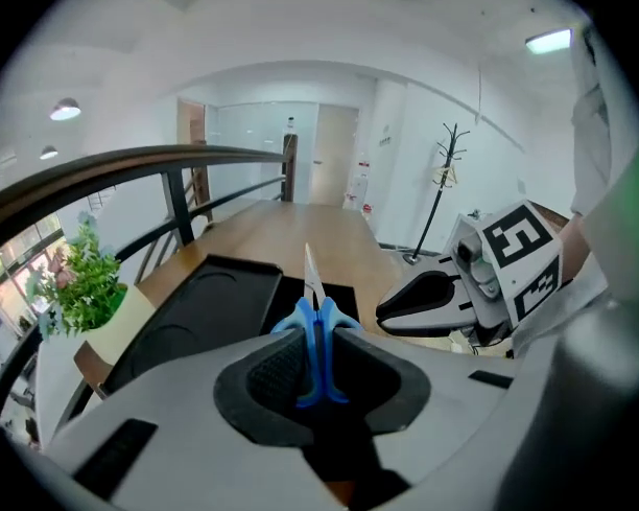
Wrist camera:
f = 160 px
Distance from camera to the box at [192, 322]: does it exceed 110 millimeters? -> yep
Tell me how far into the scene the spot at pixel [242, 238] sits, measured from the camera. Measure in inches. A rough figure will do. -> Roughly 20 inches from the viewpoint.
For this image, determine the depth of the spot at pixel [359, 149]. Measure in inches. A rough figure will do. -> Roughly 129 inches from the viewpoint.
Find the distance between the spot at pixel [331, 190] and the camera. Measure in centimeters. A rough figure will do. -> Around 409 centimeters.
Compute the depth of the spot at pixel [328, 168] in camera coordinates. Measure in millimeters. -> I'd say 3792 millimeters.
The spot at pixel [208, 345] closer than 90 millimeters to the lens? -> nope
